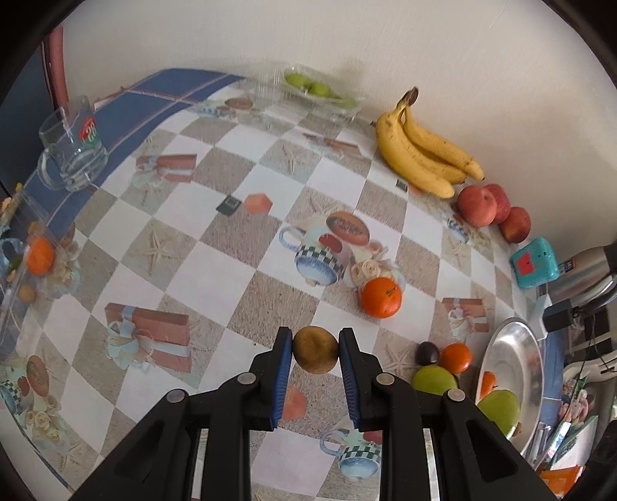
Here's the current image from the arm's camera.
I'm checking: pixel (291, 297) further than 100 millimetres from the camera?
yes
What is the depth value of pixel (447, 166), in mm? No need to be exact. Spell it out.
three hundred thirty millimetres
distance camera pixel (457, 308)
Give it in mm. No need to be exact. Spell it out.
two hundred sixty-three millimetres
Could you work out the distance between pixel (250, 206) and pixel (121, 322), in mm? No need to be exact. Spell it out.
one hundred seventy-eight millimetres
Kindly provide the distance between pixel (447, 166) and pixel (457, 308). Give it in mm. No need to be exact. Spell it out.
two hundred forty-three millimetres
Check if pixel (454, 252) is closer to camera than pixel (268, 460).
no
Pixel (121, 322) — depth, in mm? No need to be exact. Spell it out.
one hundred sixty-one millimetres
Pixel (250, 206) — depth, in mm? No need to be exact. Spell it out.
two hundred forty-two millimetres
